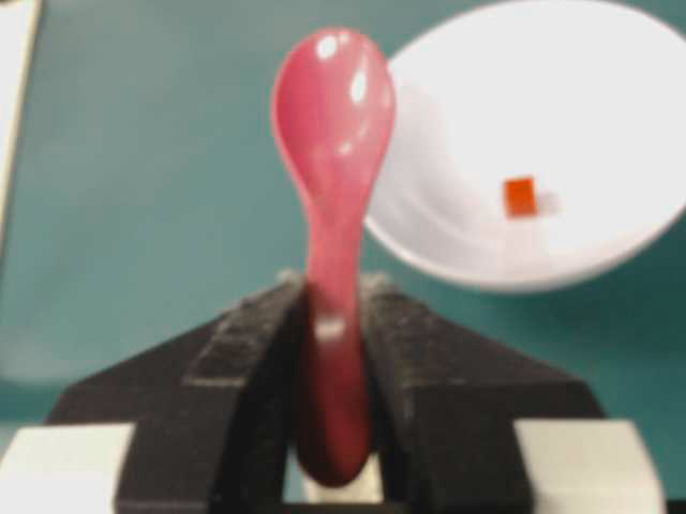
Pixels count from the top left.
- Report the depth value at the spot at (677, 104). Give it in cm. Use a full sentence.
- In camera coordinates, the spot at (677, 104) has a depth of 29.8 centimetres.
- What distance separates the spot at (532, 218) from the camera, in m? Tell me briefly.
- The spot at (532, 218) sits 0.340 metres from the camera.
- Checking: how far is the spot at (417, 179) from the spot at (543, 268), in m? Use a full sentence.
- A straight line from the spot at (417, 179) to the spot at (543, 268) would be 0.083 metres long.
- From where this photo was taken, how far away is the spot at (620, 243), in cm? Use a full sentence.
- In this image, the depth of the spot at (620, 243) is roughly 28.5 centimetres.
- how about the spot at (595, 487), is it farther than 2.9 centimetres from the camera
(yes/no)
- Yes
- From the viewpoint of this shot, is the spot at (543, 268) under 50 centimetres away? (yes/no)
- Yes
